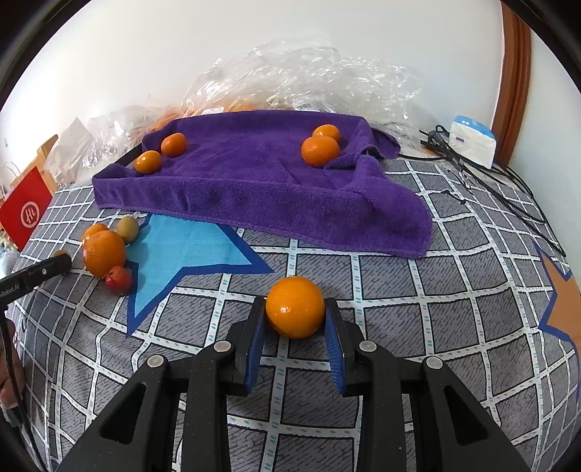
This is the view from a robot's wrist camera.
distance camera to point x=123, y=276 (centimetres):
12.8
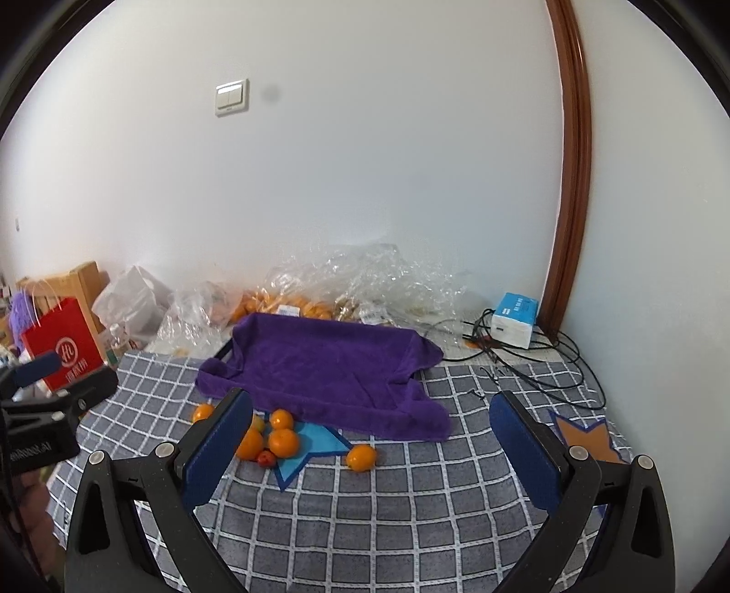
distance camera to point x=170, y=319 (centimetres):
47.6
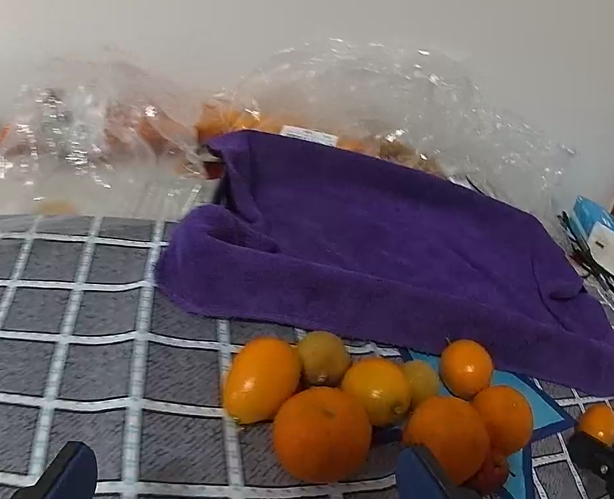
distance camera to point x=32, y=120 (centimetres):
25.9
